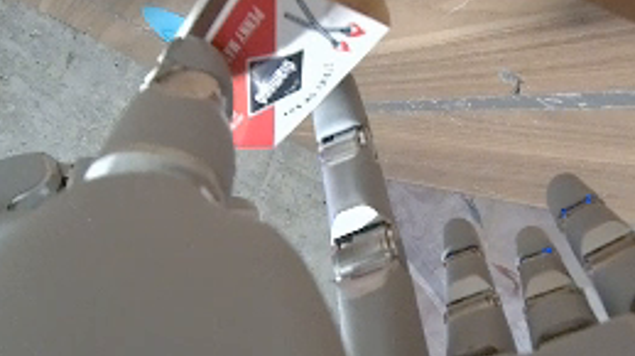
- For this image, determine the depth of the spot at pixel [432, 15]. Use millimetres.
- 293 mm.
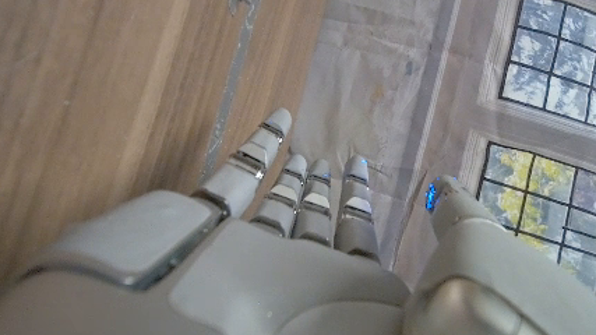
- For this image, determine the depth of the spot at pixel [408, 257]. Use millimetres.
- 442 mm.
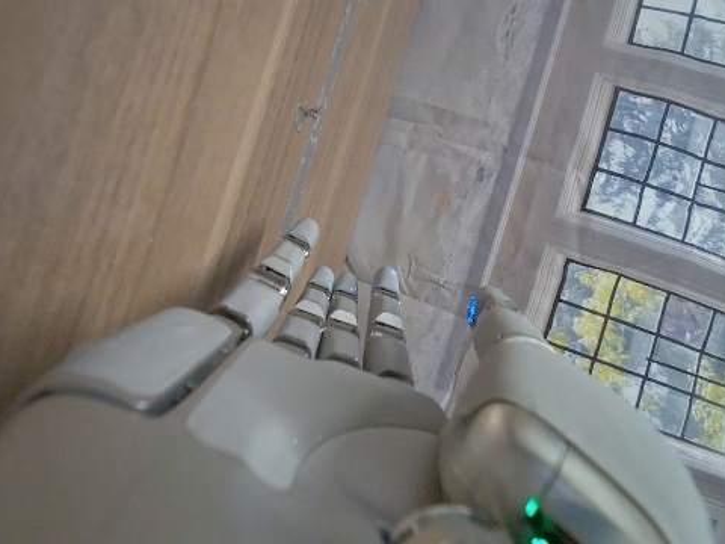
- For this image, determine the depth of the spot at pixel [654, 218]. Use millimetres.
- 456 mm.
